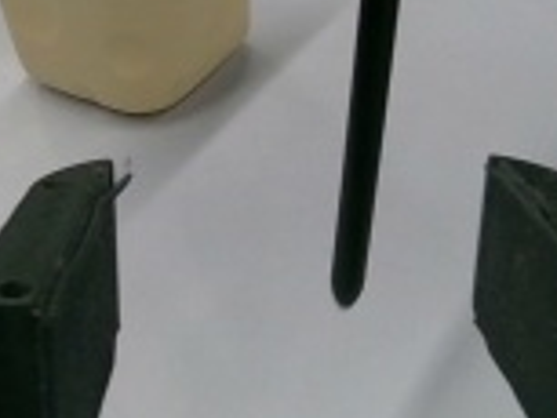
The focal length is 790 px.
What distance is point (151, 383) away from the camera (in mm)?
227

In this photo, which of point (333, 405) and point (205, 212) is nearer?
point (333, 405)

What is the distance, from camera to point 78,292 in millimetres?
80

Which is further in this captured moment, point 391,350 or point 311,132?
point 311,132

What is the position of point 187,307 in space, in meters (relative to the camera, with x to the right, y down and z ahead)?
(-0.029, 0.030, 0.246)

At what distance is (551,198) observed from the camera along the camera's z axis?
0.09 metres

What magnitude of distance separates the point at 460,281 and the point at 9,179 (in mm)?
167

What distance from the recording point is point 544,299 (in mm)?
87

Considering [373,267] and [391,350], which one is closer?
[391,350]

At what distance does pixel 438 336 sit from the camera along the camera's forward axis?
0.23 m

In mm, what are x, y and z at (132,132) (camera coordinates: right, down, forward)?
(-58, -30, 309)

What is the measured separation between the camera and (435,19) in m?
0.35

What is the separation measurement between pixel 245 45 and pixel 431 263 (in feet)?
0.47

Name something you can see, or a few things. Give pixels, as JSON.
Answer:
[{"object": "handle", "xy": [373, 49]}]

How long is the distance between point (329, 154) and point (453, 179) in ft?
0.15

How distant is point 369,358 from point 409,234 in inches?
2.01

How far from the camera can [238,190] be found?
0.929 feet

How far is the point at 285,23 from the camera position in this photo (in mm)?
360
